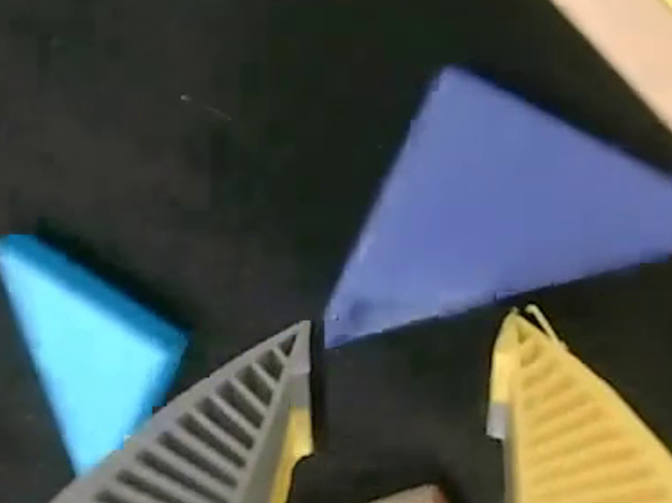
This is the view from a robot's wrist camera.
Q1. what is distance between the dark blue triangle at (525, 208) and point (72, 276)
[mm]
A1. 74

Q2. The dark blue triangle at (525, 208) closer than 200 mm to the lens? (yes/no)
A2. yes

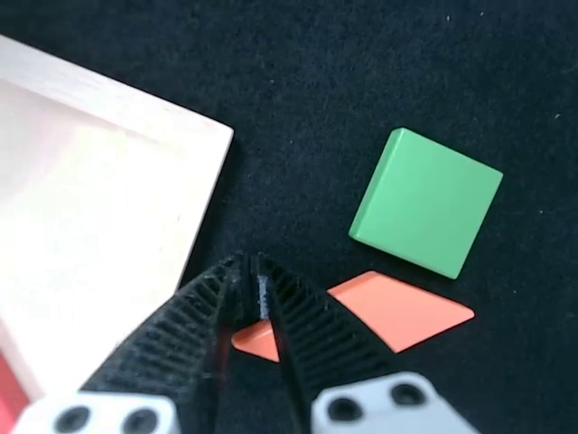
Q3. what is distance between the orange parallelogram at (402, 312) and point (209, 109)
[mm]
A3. 84

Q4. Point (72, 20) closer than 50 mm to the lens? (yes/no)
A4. no

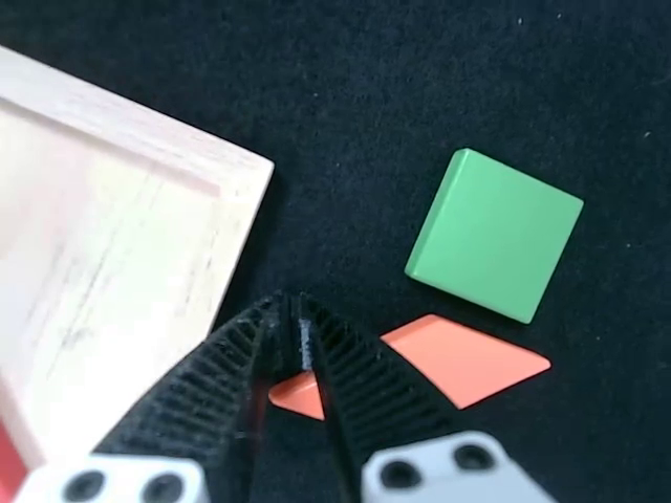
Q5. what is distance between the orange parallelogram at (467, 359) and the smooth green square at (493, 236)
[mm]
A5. 33

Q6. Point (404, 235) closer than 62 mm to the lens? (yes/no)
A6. no

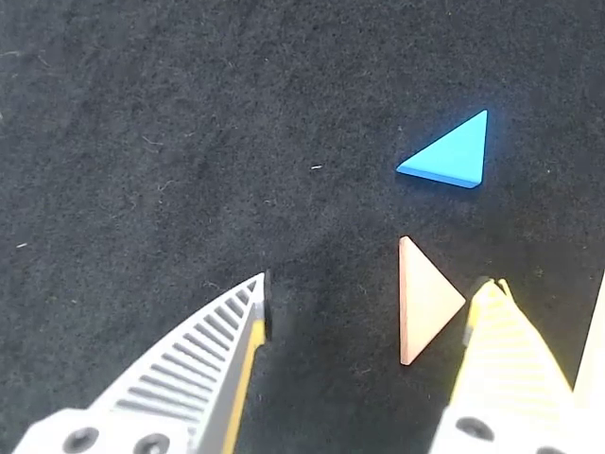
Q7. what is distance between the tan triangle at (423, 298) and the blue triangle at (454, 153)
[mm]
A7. 60

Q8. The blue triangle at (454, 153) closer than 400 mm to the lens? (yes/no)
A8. yes

